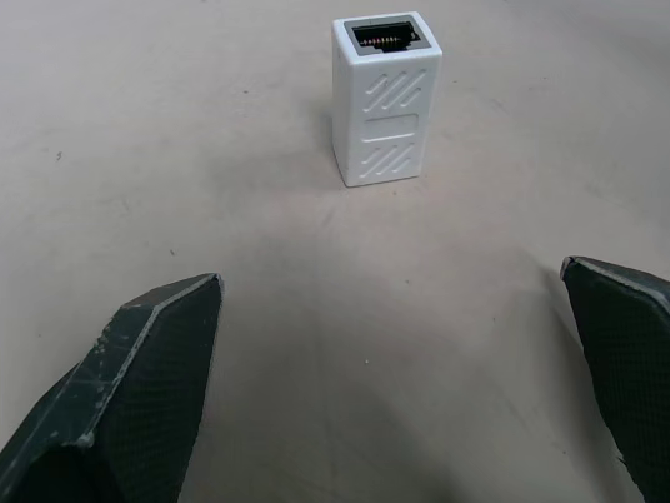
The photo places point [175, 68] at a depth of 15.5 cm.
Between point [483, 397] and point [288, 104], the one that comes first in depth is point [483, 397].
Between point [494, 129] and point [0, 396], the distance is 12.8 cm.
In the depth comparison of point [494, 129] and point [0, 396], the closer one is point [0, 396].
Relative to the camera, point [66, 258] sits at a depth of 11.1 cm.
